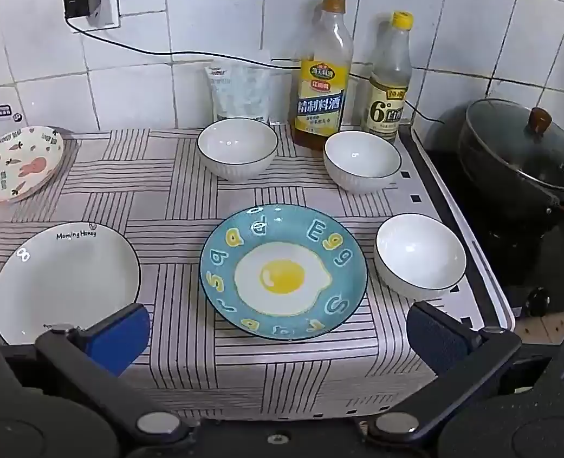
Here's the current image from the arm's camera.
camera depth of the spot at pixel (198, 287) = 48.1 centimetres
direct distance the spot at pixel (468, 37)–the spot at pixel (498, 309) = 47.4 centimetres
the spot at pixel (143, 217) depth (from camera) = 55.0 centimetres
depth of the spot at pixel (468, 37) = 60.7 centimetres
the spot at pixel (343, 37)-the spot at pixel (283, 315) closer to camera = the spot at pixel (283, 315)
